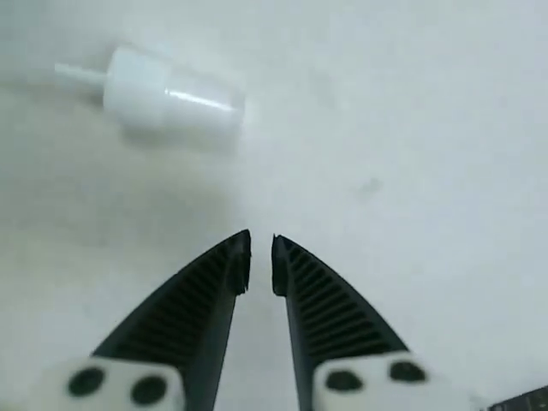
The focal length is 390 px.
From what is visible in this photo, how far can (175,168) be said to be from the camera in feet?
0.55

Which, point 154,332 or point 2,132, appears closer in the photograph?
point 154,332

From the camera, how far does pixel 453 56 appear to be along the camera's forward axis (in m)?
0.15

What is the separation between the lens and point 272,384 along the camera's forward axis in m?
0.20

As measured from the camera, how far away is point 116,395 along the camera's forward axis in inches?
2.76

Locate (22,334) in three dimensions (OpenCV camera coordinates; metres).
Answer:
(-0.127, 0.063, 0.189)

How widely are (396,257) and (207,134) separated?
10.1 centimetres

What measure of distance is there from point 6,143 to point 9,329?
3.64 inches

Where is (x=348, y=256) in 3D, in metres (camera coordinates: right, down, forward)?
(0.030, 0.023, 0.178)

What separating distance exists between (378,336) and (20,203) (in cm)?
16.1

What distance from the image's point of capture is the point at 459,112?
0.16 meters

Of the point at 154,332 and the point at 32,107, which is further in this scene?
the point at 32,107

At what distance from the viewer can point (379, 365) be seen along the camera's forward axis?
0.261 feet

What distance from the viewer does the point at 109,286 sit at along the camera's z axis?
18.2cm

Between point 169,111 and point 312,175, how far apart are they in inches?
2.56

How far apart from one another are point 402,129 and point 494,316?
0.10m

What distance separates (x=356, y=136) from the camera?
162 millimetres

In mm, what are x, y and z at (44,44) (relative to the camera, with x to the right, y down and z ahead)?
(-92, -62, 150)

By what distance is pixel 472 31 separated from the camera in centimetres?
15.2

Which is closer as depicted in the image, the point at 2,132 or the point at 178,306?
the point at 178,306

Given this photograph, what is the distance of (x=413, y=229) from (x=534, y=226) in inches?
2.14
